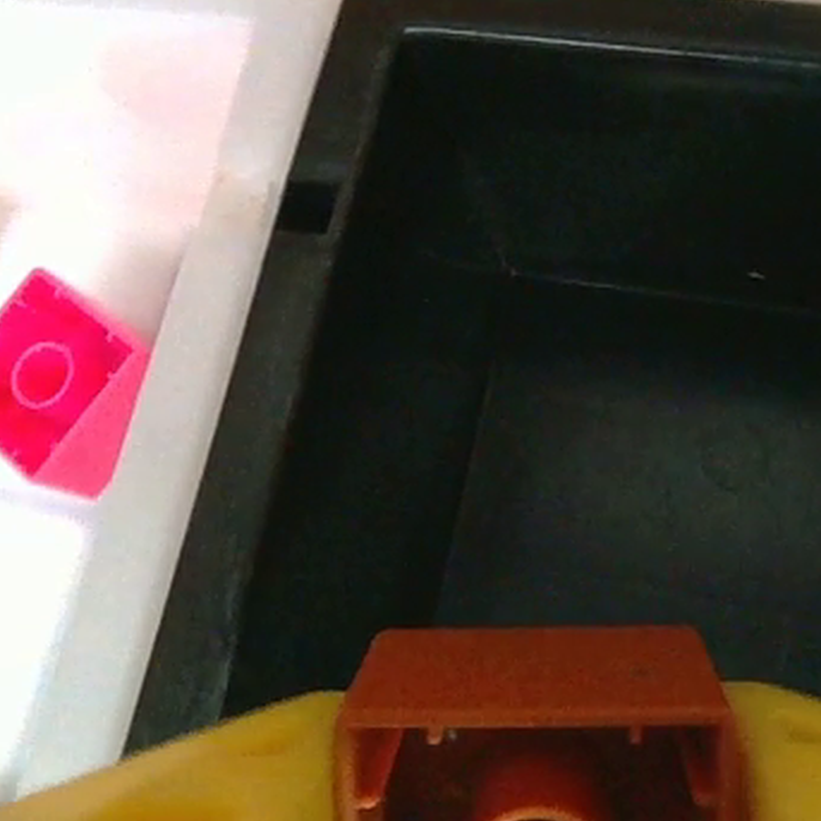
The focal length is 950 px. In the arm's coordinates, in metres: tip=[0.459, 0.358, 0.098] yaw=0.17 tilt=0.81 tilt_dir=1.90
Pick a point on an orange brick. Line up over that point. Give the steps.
Orange brick: at (537, 726)
Going straight down, the gripper lands at: (534, 739)
Error right in the image ~ 0.002 m
Error up in the image ~ 0.002 m
Image right, in the arm's axes = (cos(yaw), sin(yaw)) = (cos(0.17), sin(0.17)) = (0.986, 0.169)
Image up, in the arm's axes = (-sin(yaw), cos(yaw)) = (-0.169, 0.986)
Move = error right * image right + error up * image up = 0.002 * (0.986, 0.169) + 0.002 * (-0.169, 0.986) = (0.002, 0.002) m
Target = tip + move = (0.459, 0.358) + (0.002, 0.002) = (0.461, 0.360) m
Length of the move = sqrt(0.002**2 + 0.002**2) = 0.003 m
Lined up to begin with (within 0.02 m)? 0.003 < 0.02, so yes
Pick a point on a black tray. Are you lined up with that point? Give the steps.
Black tray: at (779, 455)
Going straight down, the gripper lands at: (534, 739)
Error right in the image ~ 0.033 m
Error up in the image ~ 0.046 m
Image right, in the arm's axes = (cos(yaw), sin(yaw)) = (cos(0.17), sin(0.17)) = (0.986, 0.169)
Image up, in the arm's axes = (-sin(yaw), cos(yaw)) = (-0.169, 0.986)
Move = error right * image right + error up * image up = 0.033 * (0.986, 0.169) + 0.046 * (-0.169, 0.986) = (0.025, 0.051) m
Target = tip + move = (0.459, 0.358) + (0.025, 0.051) = (0.484, 0.409) m
Length of the move = sqrt(0.025**2 + 0.051**2) = 0.057 m
Lined up (within 0.02 m)? 0.057 >= 0.02, so no
